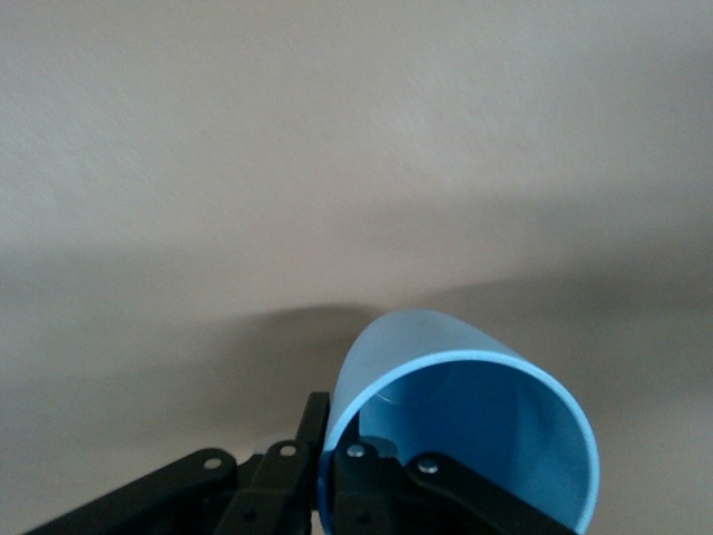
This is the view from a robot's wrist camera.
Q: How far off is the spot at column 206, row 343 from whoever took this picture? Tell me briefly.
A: Roughly 9.4 inches from the viewpoint.
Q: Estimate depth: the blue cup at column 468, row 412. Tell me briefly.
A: Somewhere near 8.0 inches.
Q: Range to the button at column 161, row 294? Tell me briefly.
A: The camera can't see the button from here.
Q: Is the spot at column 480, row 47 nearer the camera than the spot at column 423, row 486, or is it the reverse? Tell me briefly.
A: Looks like the spot at column 423, row 486.
